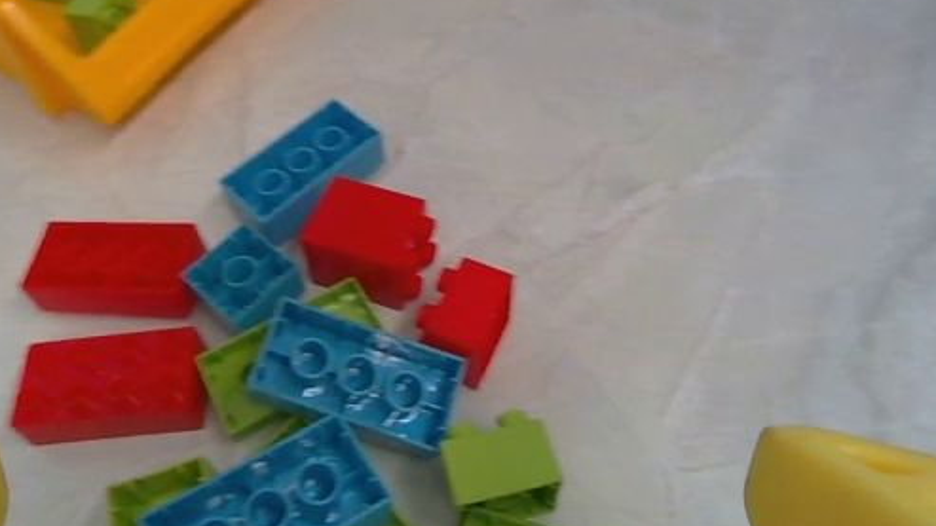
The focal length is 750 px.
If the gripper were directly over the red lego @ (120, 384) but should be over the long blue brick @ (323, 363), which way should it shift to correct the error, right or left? right
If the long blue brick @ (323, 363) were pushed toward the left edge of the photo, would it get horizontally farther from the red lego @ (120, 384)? no
